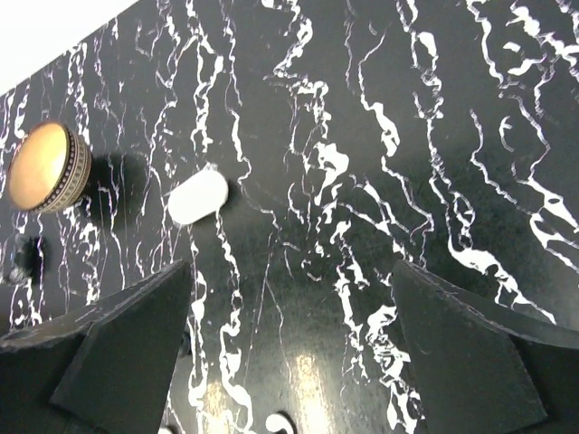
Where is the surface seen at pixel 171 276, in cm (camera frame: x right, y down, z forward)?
(-4.3, 1.9, 12.4)

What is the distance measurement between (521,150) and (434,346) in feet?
0.708

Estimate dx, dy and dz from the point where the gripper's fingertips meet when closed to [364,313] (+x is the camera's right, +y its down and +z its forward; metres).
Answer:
(0.057, 0.053, 0.127)

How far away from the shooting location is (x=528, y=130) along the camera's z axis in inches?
10.09

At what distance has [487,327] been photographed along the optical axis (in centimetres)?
7.5

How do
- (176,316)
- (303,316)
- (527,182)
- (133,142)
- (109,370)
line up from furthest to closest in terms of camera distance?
(133,142) → (303,316) → (527,182) → (176,316) → (109,370)

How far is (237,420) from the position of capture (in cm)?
29.9

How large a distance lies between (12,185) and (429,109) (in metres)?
0.471

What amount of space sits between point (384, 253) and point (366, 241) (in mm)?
17

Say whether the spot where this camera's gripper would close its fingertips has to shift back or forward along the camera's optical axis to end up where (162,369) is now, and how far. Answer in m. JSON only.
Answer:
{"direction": "back", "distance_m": 0.034}

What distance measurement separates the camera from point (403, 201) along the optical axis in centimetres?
28.3

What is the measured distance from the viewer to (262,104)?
363mm

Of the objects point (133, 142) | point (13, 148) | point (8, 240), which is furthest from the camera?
point (13, 148)

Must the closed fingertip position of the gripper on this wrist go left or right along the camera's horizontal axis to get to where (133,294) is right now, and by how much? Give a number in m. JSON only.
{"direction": "left", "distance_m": 0.045}

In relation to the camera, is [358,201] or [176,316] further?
[358,201]

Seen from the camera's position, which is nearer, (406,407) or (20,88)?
(406,407)

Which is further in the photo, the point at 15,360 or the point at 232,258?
the point at 232,258

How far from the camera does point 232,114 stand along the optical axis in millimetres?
377

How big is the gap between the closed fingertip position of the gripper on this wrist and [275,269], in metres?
0.169

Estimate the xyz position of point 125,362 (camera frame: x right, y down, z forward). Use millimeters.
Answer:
(-44, 37, 92)

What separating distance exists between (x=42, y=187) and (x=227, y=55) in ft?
0.918

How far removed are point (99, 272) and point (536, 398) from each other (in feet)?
1.441

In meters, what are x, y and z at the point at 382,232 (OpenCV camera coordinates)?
(0.071, 0.010, 0.284)

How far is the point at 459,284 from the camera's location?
9.97 inches

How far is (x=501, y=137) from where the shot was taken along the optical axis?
263 mm

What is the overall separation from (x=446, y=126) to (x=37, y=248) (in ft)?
1.675

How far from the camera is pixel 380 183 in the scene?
0.294 m
